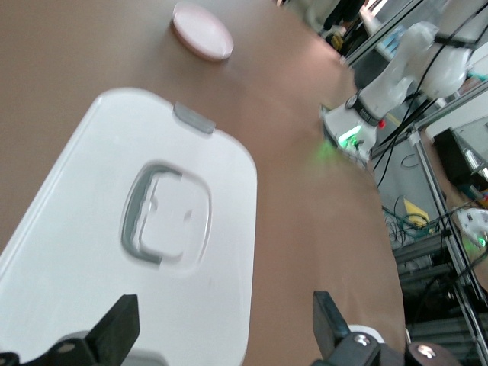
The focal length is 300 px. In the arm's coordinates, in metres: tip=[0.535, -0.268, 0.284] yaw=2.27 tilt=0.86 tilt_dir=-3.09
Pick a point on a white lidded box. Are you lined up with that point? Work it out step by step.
White lidded box: at (214, 252)
Where the gripper would land if it went straight down: (106, 339)
Offset right in the image ~ 0.072 m
Offset up in the image ~ 0.084 m
Image right, in the arm's axes = (cos(yaw), sin(yaw)) = (cos(2.27), sin(2.27)) = (-0.644, 0.765)
Image up, in the arm's axes = (-sin(yaw), cos(yaw)) = (-0.765, -0.644)
Move = offset right * image right + offset up * image up = 0.072 * (-0.644, 0.765) + 0.084 * (-0.765, -0.644) = (-0.111, 0.001) m
Target = tip + move = (0.535, -0.268) + (-0.111, 0.001) = (0.424, -0.267) m
Length of the move = sqrt((-0.111)**2 + 0.001**2) = 0.111 m
Lined up (within 0.02 m)? 0.111 >= 0.02, so no
